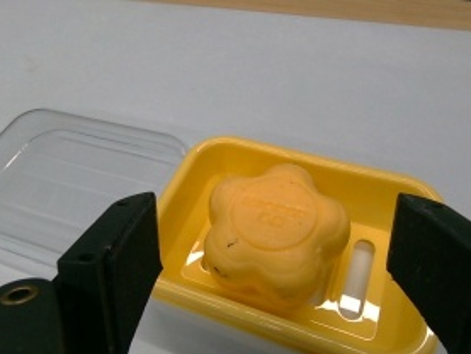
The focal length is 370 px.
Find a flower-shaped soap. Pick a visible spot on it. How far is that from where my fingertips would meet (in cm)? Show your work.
Where the fingertips would meet: at (271, 225), depth ≈ 11.2 cm
Flower-shaped soap: at (276, 239), depth ≈ 14.9 cm
Forward = object depth − fingertip depth = 14.9 − 11.2 = 3.7 cm
Right of the fingertips ≈ 0.5 cm
Down from the fingertips ≈ 0.8 cm
Total distance = √(forward² + right² + down²) = √(3.7² + 0.5² + 0.8²) = 3.8 cm
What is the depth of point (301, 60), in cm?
29.3
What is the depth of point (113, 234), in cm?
7.7
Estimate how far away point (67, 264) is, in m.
0.067
